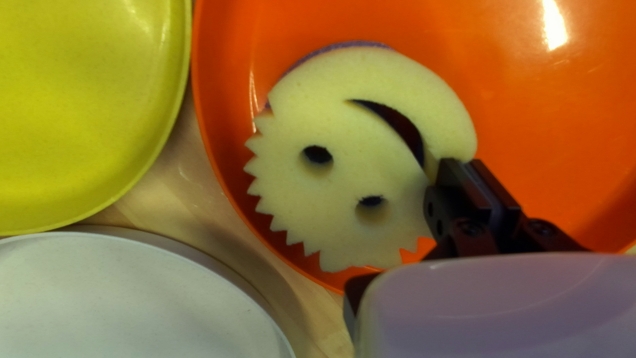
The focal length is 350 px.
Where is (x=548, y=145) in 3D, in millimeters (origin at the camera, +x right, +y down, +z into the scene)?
(124, -23, 189)

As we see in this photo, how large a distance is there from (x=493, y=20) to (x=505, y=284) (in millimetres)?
141

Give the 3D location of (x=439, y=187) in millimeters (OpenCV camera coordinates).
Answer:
(49, 0, 142)

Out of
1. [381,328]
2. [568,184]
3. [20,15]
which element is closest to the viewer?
[381,328]

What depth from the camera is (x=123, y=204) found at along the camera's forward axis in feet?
0.69

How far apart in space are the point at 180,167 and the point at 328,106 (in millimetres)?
102

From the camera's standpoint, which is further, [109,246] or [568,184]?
[109,246]

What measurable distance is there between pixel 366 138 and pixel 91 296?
0.22m

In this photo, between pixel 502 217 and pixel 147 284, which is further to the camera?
pixel 147 284

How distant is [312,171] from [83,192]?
13.3 cm

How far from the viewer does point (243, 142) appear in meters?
0.19

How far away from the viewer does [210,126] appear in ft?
0.55

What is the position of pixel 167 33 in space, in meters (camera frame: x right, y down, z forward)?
(-0.070, -0.072, 0.165)

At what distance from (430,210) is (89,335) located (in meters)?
0.26

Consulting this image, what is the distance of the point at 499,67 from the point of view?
0.17 metres

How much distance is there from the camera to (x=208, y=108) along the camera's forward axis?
165 millimetres

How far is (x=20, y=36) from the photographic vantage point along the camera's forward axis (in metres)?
0.17

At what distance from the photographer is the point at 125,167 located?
0.621ft

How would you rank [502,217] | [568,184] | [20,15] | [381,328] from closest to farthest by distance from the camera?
[381,328], [502,217], [20,15], [568,184]

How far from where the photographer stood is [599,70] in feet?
0.56

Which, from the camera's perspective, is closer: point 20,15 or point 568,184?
point 20,15

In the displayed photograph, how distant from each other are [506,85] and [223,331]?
238 mm

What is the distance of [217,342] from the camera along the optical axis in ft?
0.85
